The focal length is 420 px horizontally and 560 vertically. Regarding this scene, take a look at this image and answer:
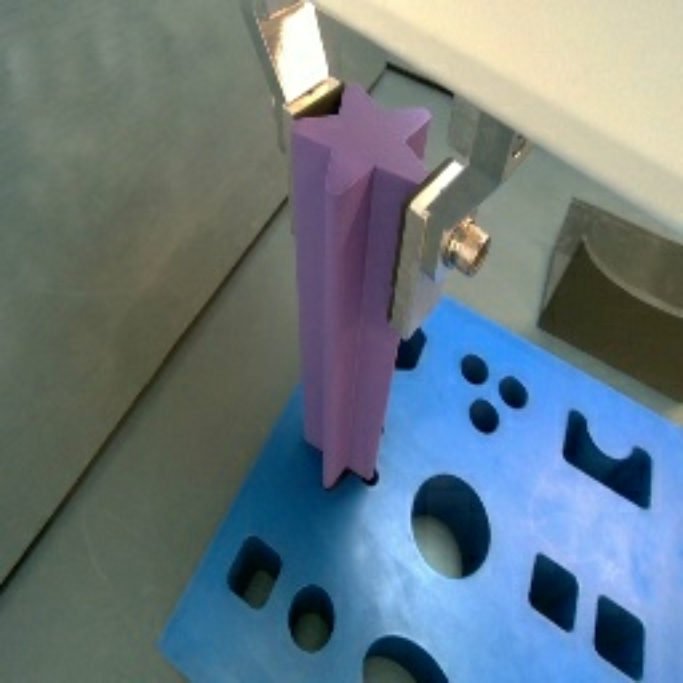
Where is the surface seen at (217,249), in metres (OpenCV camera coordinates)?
(-0.098, -0.060, 0.353)

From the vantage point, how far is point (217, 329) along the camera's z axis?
33.9 cm

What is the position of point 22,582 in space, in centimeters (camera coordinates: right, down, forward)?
(-18.5, 10.6, 24.6)

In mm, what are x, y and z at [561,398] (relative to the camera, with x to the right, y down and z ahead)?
(147, 26, 267)

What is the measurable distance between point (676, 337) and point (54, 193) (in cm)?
44.1

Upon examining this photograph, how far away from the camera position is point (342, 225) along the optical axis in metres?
0.123

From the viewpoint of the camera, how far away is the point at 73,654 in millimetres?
230

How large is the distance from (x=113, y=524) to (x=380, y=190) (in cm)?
24.0

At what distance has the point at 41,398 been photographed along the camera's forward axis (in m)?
0.256

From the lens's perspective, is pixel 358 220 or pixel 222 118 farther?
pixel 222 118

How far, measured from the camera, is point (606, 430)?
0.258 metres

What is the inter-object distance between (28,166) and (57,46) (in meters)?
0.067

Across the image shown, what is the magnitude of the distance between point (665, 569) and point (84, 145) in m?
0.403

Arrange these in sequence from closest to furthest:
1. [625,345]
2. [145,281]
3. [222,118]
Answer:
[145,281] → [625,345] → [222,118]

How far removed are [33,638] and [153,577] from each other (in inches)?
2.56

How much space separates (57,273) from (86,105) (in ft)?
0.301

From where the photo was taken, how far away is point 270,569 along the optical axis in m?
0.240

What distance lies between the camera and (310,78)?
136 millimetres

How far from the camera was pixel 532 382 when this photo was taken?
0.888ft

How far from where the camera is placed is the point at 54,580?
24.7 centimetres

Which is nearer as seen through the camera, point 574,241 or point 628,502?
point 628,502

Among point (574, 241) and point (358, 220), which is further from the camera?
point (574, 241)

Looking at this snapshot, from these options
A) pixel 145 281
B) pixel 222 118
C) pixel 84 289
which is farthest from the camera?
pixel 222 118
